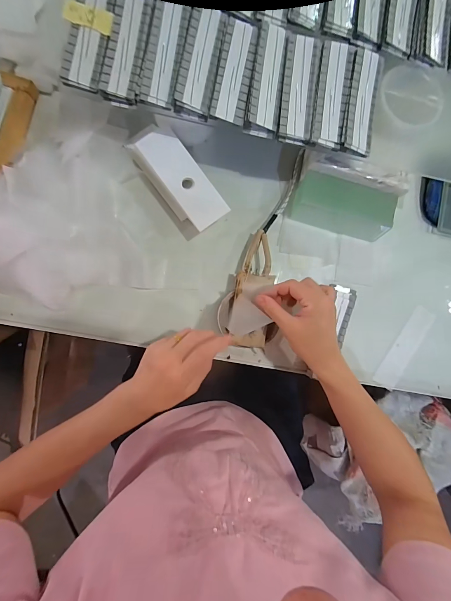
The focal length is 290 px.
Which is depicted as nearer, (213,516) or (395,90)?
(213,516)

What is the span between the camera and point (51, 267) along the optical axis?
15.14 inches

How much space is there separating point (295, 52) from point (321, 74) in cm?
4.2

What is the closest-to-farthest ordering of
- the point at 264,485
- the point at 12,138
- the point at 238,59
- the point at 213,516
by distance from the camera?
the point at 213,516
the point at 264,485
the point at 238,59
the point at 12,138

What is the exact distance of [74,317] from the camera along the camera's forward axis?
0.404m

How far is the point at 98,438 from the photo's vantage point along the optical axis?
0.326m

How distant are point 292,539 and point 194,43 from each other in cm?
53.5

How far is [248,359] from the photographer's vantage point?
1.411 feet

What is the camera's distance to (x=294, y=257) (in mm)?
442

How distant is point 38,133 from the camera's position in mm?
414

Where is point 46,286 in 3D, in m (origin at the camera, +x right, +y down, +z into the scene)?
(-0.244, -0.019, 0.388)

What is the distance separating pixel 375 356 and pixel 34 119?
24.90 inches

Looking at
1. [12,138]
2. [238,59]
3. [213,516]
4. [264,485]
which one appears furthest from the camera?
[12,138]

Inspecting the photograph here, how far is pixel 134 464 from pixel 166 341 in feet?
0.682

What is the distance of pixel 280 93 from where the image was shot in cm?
35.2

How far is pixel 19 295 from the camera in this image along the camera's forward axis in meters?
0.392

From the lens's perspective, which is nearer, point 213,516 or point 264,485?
point 213,516

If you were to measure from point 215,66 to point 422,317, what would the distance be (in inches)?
18.38

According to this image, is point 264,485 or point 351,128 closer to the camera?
point 264,485

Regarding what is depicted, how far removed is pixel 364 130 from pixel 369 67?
83 mm

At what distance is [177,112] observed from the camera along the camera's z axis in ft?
1.138

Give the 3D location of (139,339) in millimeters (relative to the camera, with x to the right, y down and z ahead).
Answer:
(-124, 57, 412)

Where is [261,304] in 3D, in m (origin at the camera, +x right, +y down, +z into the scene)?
(0.046, 0.004, 0.365)
